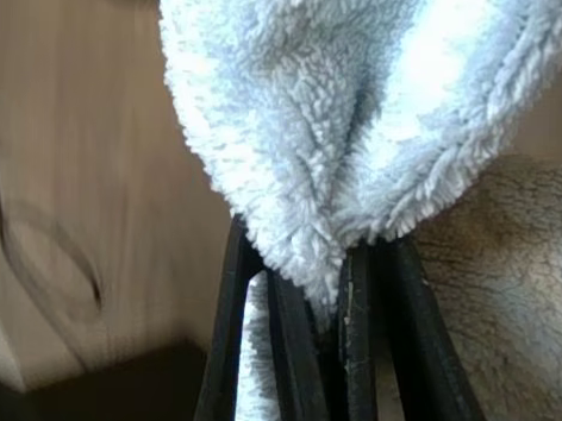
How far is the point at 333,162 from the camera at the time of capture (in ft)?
0.345

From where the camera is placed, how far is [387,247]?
4.19 inches

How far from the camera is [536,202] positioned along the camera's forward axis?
128 millimetres

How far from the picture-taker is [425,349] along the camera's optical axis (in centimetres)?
9.3

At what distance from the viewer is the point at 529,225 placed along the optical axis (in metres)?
0.124

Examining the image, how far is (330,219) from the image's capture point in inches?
4.13

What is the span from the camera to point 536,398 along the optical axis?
0.118 m

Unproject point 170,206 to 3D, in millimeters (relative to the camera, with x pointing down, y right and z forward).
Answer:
(-1, -75, 515)

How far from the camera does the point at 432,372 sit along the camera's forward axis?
90 millimetres

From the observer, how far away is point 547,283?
11.8 centimetres
